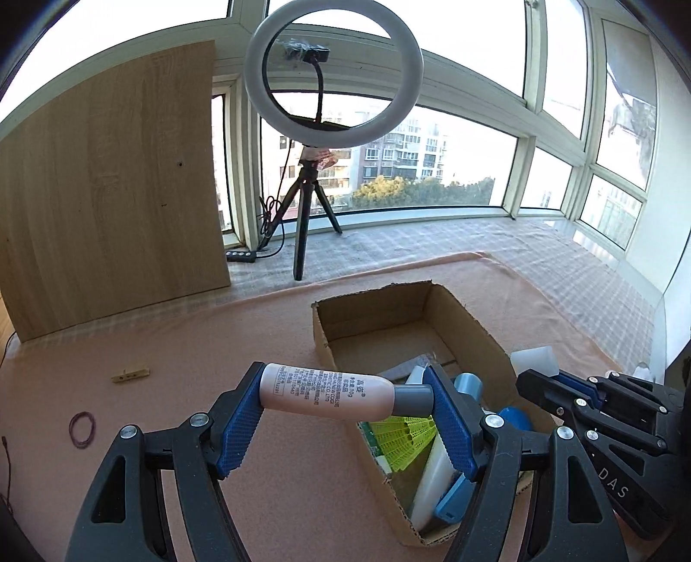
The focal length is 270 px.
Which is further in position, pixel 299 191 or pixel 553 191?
pixel 553 191

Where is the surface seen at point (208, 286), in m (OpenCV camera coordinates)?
(-0.224, -0.015, 0.389)

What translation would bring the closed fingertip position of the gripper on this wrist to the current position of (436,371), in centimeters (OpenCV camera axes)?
(3.8, -0.2, -2.5)

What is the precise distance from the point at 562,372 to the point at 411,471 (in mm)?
158

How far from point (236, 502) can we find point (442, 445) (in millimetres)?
184

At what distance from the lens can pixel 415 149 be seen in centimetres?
59.4

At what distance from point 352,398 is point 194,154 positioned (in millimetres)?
382

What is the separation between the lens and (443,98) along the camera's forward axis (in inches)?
18.23

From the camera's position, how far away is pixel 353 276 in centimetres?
44.1

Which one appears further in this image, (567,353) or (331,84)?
(331,84)

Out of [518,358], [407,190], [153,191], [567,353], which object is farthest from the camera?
[407,190]

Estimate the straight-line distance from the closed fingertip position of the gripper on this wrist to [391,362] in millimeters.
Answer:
186

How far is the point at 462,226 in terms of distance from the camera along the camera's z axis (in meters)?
0.69

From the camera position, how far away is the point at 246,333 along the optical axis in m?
0.33

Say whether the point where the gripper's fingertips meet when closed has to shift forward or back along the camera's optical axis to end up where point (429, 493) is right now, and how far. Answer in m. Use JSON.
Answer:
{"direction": "forward", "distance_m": 0.019}

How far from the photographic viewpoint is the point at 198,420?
69 mm

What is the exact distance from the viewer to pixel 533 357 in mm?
128

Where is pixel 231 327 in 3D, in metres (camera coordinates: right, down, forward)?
(-0.157, 0.042, 0.334)

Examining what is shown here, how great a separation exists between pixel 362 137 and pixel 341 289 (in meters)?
0.24

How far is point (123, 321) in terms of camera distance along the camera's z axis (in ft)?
1.04

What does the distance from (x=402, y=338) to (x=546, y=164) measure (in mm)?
1158

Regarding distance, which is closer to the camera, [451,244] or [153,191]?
[153,191]

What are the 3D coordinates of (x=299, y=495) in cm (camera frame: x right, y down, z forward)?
(-4.2, 17.3, 18.1)

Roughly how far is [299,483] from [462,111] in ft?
2.63

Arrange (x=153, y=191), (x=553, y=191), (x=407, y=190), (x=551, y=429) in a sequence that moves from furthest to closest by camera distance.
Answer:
(x=553, y=191) > (x=407, y=190) > (x=153, y=191) > (x=551, y=429)

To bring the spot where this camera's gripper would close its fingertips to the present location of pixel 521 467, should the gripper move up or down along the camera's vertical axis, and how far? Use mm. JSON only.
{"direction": "down", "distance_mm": 20}

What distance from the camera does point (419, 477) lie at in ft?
0.64
